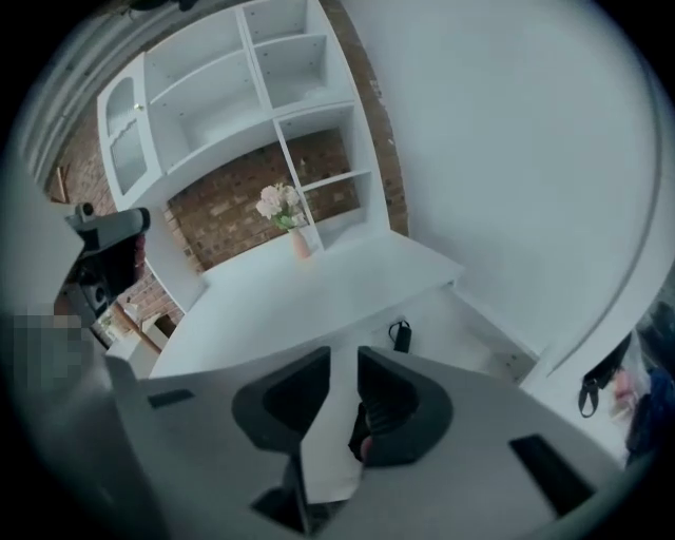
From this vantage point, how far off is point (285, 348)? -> It's about 31.0 centimeters away.
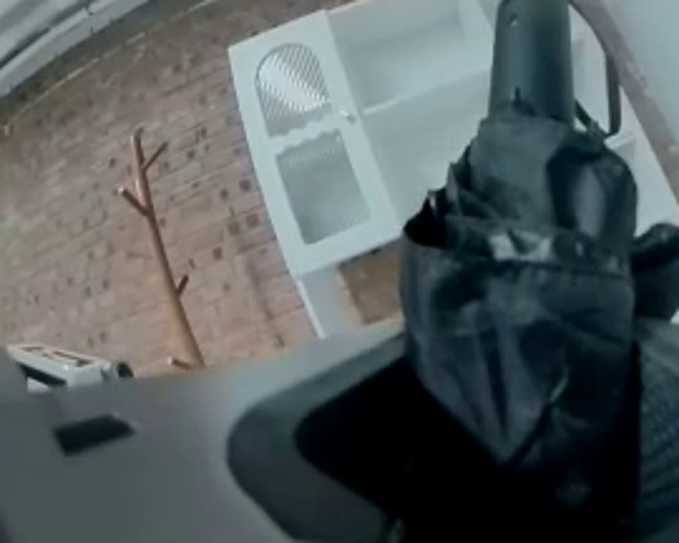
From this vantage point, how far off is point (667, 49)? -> It's about 73.5 centimeters away.
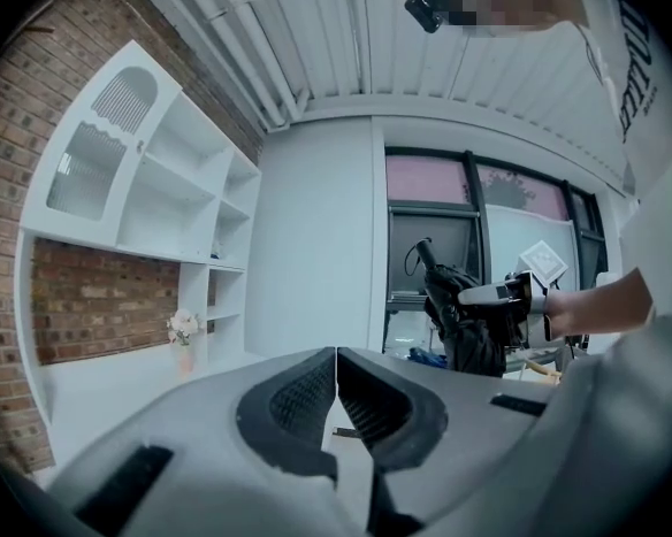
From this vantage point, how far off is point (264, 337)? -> It's about 123.4 centimeters away.
